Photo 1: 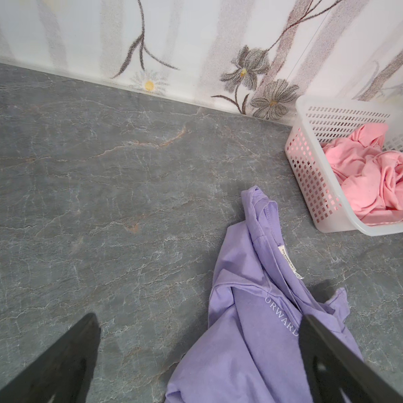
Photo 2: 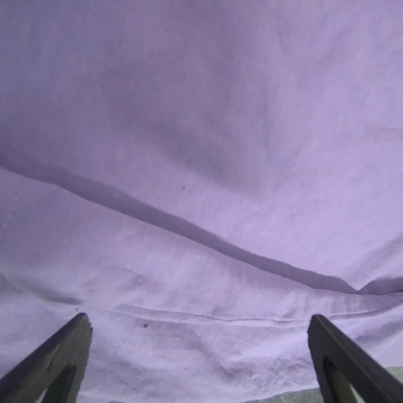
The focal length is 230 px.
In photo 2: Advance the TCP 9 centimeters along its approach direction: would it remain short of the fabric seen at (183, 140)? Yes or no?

No

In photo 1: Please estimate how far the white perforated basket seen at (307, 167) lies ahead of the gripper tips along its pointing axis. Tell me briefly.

35 centimeters ahead.

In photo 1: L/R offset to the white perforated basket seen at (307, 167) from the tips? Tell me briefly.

Estimate: 21 centimeters right.

